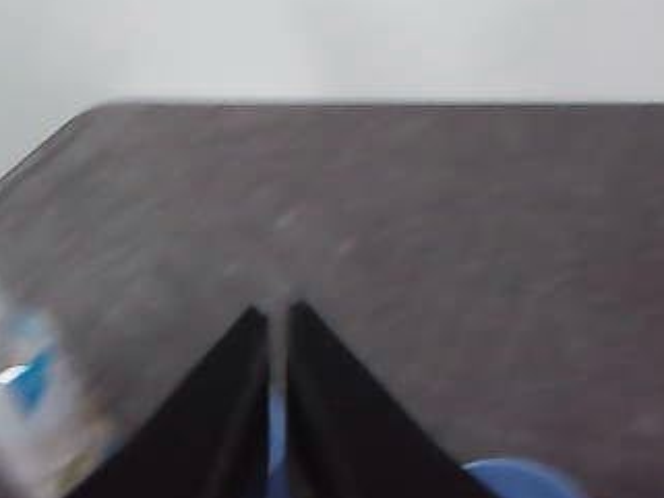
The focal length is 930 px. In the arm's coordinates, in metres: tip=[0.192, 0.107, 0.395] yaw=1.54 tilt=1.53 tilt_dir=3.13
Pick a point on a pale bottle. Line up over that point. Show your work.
Pale bottle: at (19, 395)
Where the gripper would land: below the picture
Offset right in the picture ≈ -0.205 m
Offset up in the picture ≈ 0.276 m
Picture right, in the arm's axes = (cos(yaw), sin(yaw)) = (cos(1.54), sin(1.54)) = (0.031, 1.000)
Picture up, in the arm's axes = (-sin(yaw), cos(yaw)) = (-1.000, 0.031)
Move = offset right × picture right + offset up × picture up = -0.205 × (0.031, 1.000) + 0.276 × (-1.000, 0.031) = (-0.282, -0.196) m
New position = tip + move = (0.192, 0.107) + (-0.282, -0.196) = (-0.090, -0.089) m
Length of the move = √((-0.282)² + (-0.196)²) = 0.343 m
Already lined up (within 0.02 m)? 0.343 ≥ 0.02, so no
